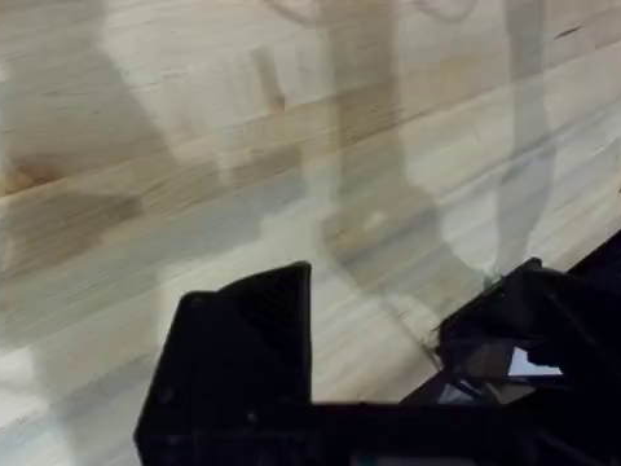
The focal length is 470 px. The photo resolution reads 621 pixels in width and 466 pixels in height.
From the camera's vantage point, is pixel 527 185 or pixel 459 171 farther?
pixel 527 185

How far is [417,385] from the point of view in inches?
22.39

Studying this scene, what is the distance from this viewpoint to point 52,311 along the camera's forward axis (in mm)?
301

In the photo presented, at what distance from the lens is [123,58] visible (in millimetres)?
289

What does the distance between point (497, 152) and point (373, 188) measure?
0.194 m

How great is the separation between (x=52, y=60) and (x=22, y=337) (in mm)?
168

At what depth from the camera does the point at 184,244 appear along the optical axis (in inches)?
13.49

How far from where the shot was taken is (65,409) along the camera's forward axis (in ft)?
1.057

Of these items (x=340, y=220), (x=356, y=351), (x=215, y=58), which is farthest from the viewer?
(x=356, y=351)

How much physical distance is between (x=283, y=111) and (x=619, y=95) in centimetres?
57.9

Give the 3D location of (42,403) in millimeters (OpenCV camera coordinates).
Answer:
(-178, 113, 312)

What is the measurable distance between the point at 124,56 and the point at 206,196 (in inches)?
4.12

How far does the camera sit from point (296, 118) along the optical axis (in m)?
0.372

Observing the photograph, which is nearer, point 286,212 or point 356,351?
point 286,212

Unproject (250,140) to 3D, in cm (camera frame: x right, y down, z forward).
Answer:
(-4.5, -6.9, 35.3)

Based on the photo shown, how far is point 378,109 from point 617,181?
56.3 centimetres

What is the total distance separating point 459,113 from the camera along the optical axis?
48.7 centimetres

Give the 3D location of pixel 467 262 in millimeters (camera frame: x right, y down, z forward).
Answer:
(190, 35, 566)

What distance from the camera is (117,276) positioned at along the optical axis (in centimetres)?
32.0

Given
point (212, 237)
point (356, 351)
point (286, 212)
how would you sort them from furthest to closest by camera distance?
point (356, 351)
point (286, 212)
point (212, 237)

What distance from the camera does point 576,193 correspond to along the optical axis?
0.689 m

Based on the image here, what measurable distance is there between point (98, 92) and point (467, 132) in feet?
1.203

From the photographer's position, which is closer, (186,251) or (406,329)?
(186,251)
